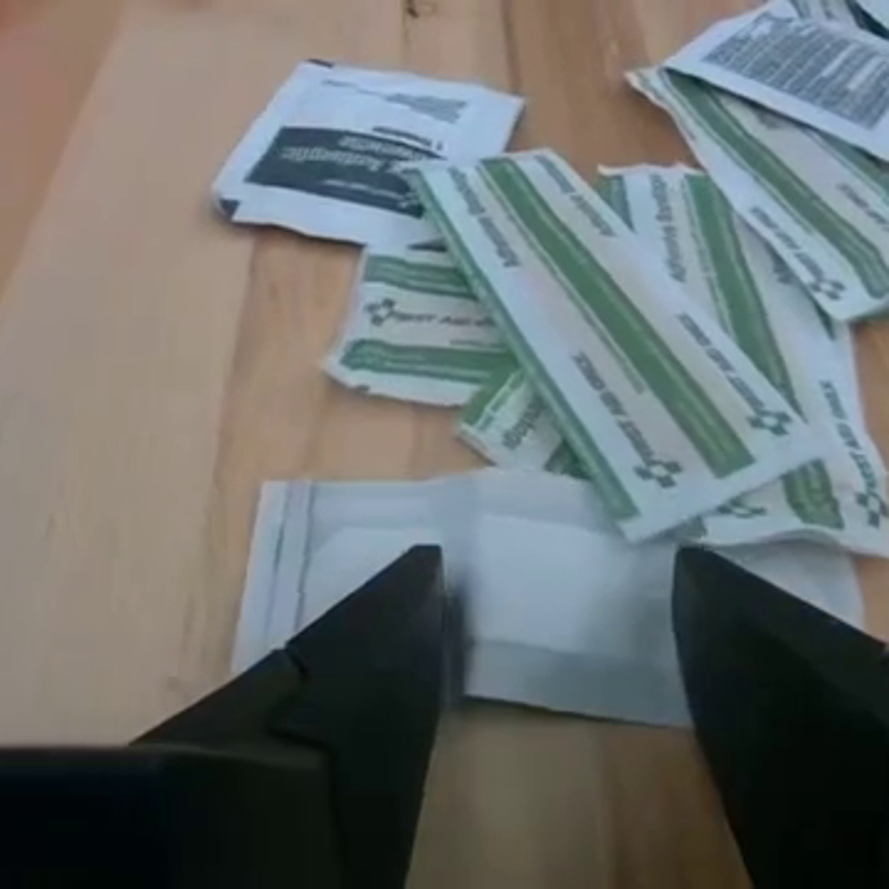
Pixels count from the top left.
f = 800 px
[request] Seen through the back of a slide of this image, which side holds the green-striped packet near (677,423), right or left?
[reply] Left.
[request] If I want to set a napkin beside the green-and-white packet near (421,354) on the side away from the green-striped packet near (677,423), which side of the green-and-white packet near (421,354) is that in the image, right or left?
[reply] Left.
